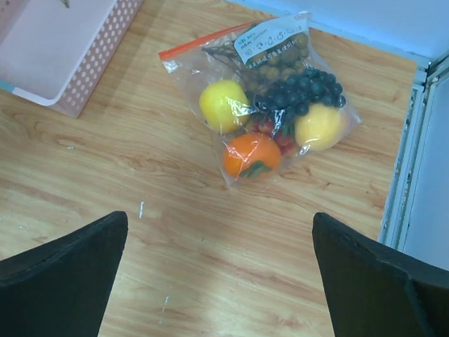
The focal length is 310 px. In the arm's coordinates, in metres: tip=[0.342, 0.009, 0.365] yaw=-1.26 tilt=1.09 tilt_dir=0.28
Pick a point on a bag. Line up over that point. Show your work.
Bag: pixel (271, 47)
Where the gripper would land: (213, 241)
Gap right in the picture ≈ 0.081 m
Gap up in the picture ≈ 0.282 m
Picture right, in the arm's axes = (cos(yaw), sin(yaw)) = (cos(-1.26), sin(-1.26)) = (0.306, -0.952)
Picture up, in the arm's axes = (-sin(yaw), cos(yaw)) = (0.952, 0.306)
Move = gap right · picture right + gap up · picture up = 0.081 · (0.306, -0.952) + 0.282 · (0.952, 0.306) = (0.293, 0.009) m
Target = tip + move = (0.342, 0.009) + (0.293, 0.009) = (0.635, 0.018) m
Distance to move = √(0.293² + 0.009²) = 0.293 m
Lined up before the move (within 0.02 m)? 0.293 ≥ 0.02, so no
